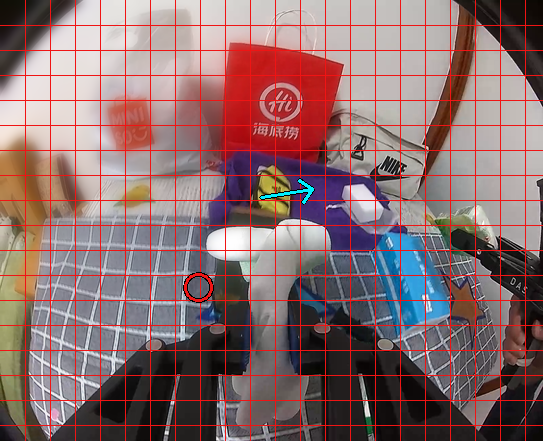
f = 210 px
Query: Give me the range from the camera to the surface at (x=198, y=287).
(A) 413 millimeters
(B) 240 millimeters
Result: B
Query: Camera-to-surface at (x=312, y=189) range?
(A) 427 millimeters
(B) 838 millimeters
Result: A
